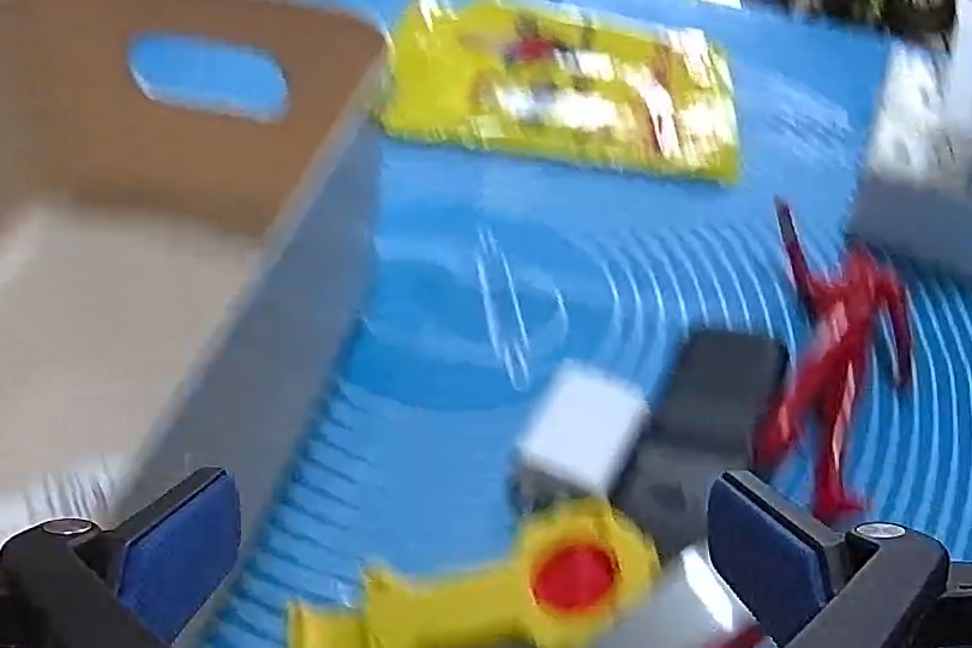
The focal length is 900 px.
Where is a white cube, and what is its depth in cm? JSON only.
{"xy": [583, 427], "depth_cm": 31.8}
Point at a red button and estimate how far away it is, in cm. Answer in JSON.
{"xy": [575, 576], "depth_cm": 25.0}
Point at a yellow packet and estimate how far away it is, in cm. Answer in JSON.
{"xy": [565, 91], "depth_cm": 49.9}
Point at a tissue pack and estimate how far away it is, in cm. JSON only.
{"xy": [949, 157], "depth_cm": 39.5}
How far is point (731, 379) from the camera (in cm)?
34.2
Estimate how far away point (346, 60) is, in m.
0.34
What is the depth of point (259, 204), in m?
0.40
